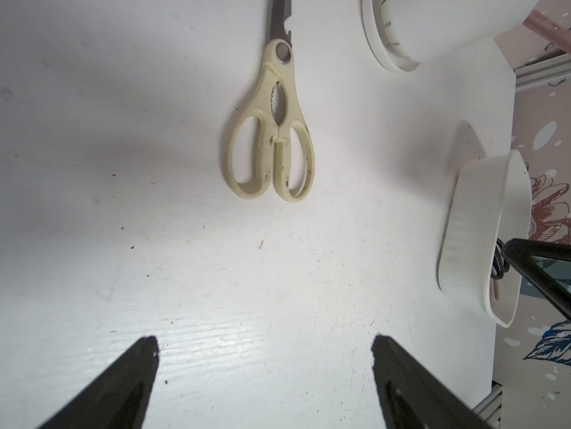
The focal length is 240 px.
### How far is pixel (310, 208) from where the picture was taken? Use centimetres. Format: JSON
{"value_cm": 23.0}

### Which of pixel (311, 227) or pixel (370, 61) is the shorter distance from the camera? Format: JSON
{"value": "pixel (311, 227)"}

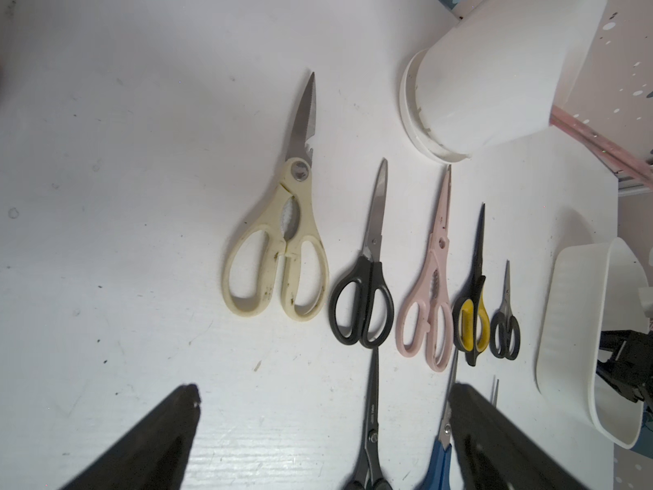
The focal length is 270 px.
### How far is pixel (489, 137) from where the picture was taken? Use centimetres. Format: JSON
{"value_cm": 24.9}

